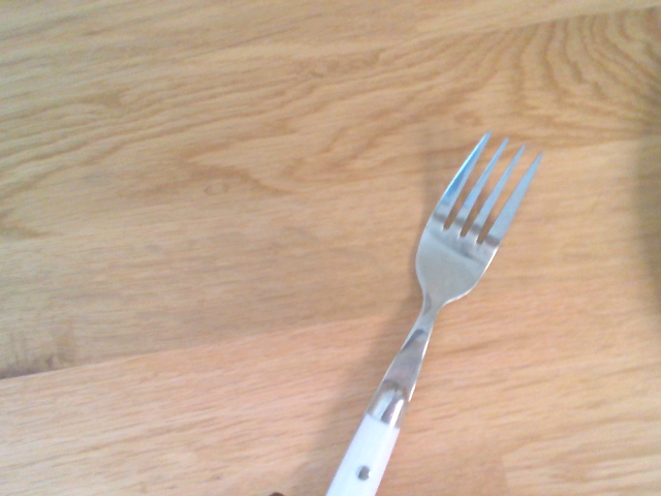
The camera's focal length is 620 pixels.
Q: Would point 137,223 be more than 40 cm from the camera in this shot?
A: no
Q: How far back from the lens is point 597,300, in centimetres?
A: 23.6
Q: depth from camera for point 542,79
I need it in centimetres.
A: 24.0
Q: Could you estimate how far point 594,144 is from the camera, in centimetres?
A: 23.9
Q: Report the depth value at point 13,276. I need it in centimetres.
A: 23.7
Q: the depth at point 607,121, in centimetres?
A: 23.9
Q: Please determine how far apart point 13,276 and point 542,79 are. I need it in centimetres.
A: 21.3
